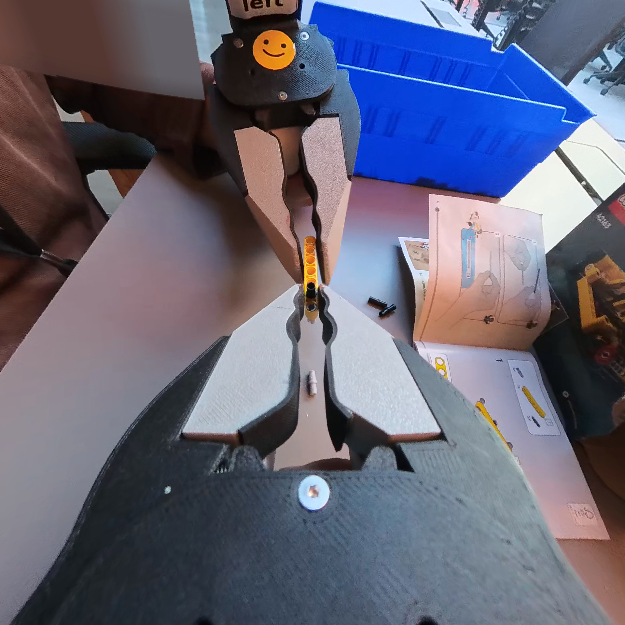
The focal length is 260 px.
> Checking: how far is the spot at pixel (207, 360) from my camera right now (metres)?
0.085 metres.
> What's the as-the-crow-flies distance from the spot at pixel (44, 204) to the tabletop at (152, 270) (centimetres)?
10.4 centimetres.
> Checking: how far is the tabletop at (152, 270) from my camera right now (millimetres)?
211 millimetres.
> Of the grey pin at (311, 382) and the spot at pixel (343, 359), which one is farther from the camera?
The grey pin at (311, 382).
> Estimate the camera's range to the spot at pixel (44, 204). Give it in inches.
8.4 inches.
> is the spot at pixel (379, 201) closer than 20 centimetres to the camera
No.
